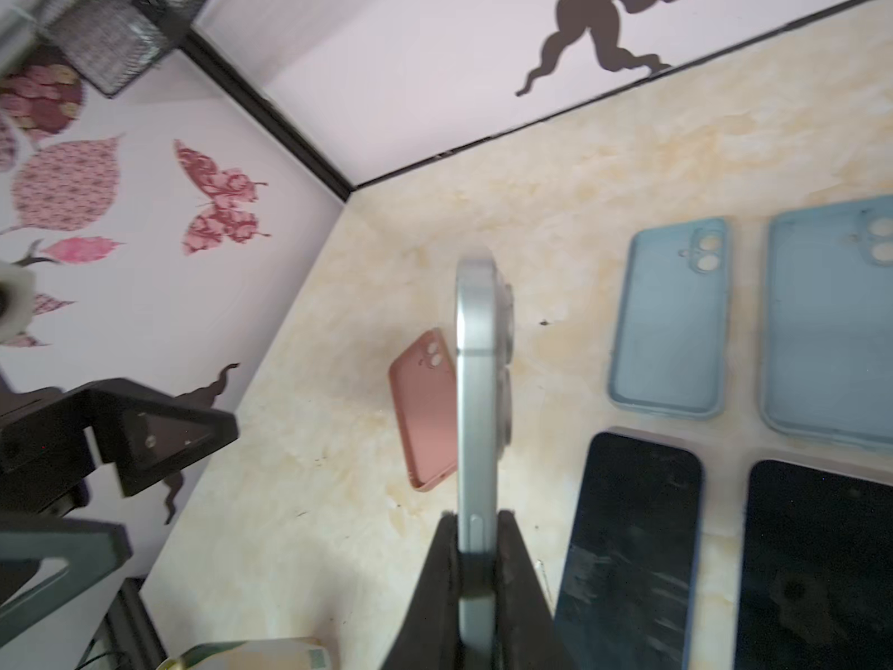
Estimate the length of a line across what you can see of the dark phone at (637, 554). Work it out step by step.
Actual span ≈ 7.3 cm
Opposite edges: (569, 548), (695, 560)
Span in pixels = √((695 - 569)² + (560 - 548)²) = 127 px
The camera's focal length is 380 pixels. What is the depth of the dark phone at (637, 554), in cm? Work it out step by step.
Distance from the camera = focal length · actual span / span in pixels = 380 · 7.3 / 127 = 21.8 cm
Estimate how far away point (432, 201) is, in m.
0.594
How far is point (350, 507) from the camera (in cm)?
38.4
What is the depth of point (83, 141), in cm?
54.4
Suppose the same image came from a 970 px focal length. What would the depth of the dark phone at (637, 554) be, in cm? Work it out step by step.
Distance from the camera = focal length · actual span / span in pixels = 970 · 7.3 / 127 = 55.8 cm
